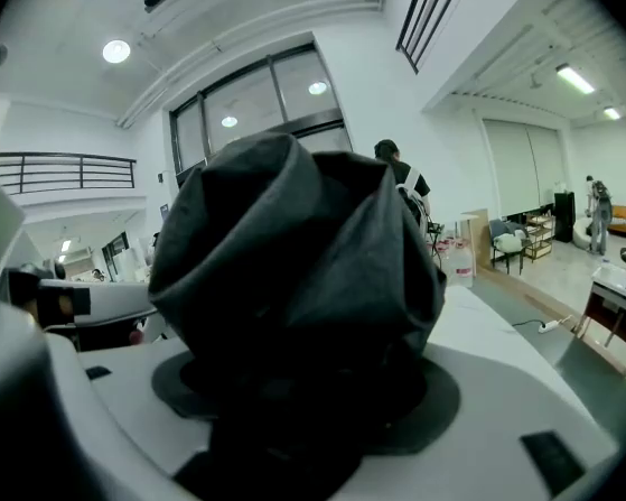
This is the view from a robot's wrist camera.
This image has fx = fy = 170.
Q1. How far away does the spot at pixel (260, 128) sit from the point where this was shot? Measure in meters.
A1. 2.59 meters

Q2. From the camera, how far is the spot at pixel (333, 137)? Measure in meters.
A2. 2.49 meters

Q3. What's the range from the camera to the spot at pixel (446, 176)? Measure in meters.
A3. 2.10 meters

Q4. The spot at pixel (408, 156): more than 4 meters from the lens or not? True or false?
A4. False

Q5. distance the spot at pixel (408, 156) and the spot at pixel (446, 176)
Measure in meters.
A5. 0.68 meters

